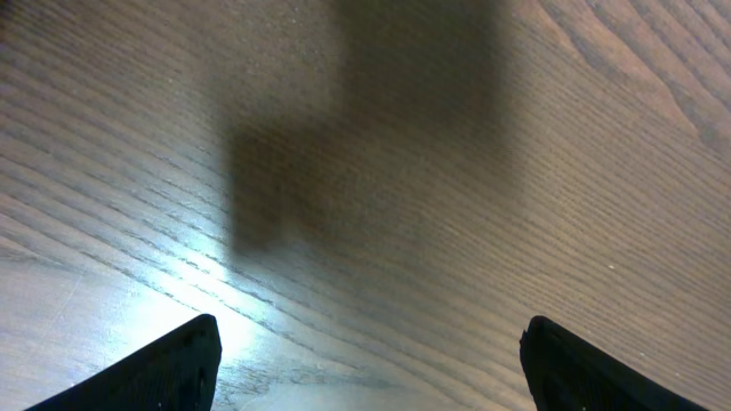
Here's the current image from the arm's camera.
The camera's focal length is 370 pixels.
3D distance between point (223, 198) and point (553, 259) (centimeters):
16.2
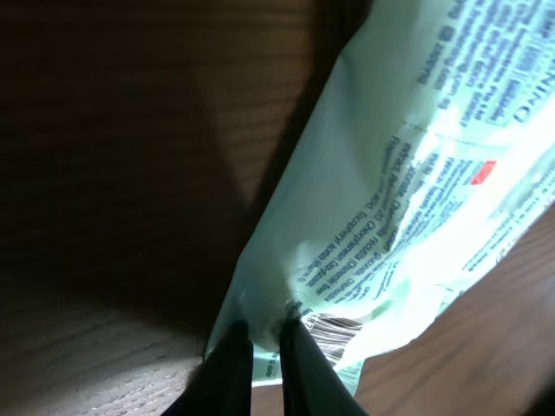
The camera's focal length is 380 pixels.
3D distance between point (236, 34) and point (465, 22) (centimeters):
4.0
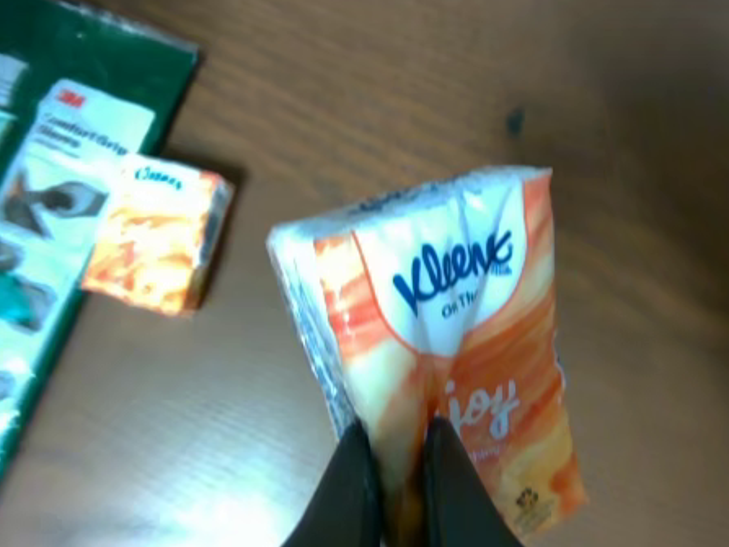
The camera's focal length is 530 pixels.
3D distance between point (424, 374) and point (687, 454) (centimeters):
25.1
